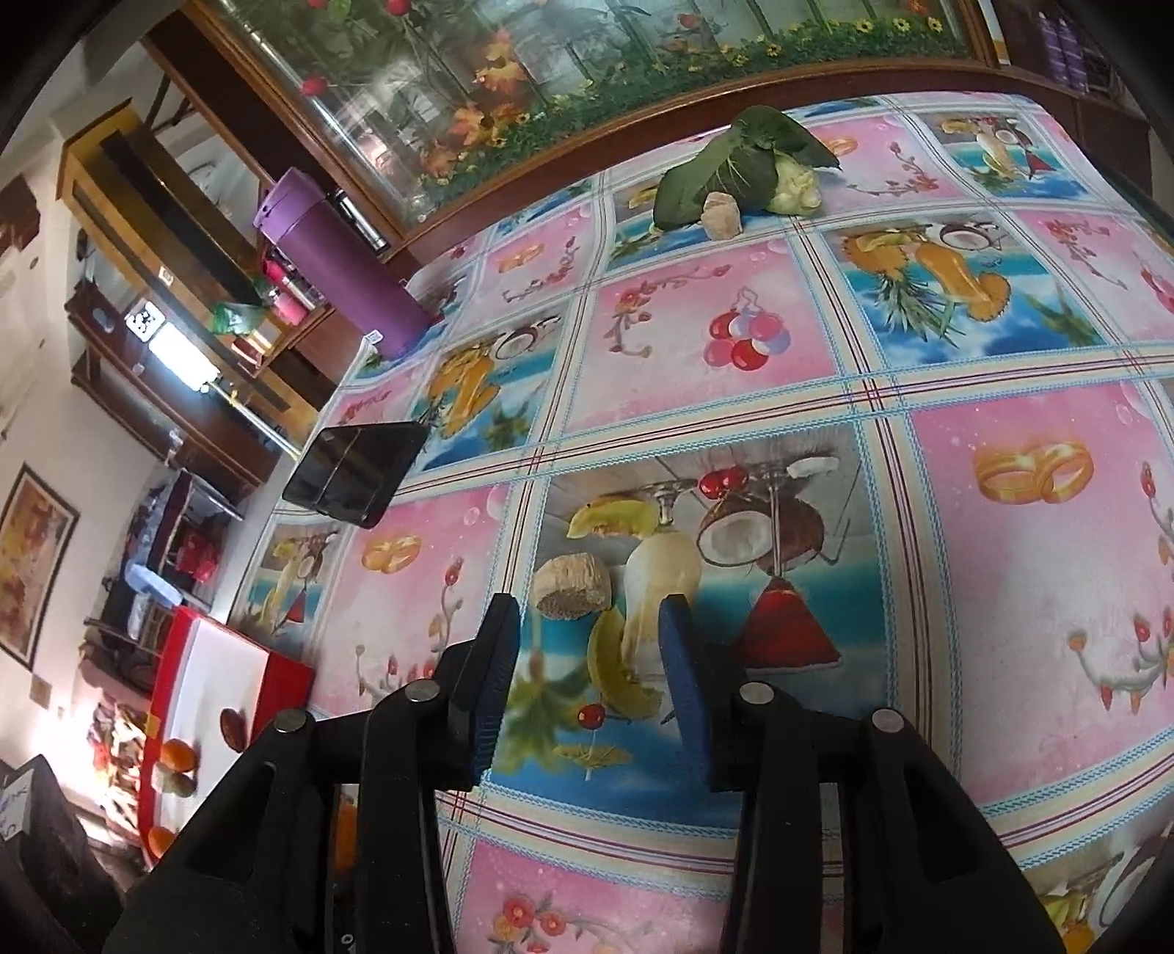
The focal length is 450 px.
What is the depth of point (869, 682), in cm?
9.4
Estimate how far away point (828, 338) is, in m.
0.162
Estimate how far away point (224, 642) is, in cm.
26.8
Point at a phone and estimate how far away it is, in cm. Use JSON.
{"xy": [356, 474], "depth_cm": 28.1}
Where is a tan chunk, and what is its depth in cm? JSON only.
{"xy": [573, 584], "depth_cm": 13.8}
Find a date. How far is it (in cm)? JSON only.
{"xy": [233, 727], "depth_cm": 19.5}
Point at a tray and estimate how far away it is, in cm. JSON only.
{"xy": [287, 676], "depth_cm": 19.1}
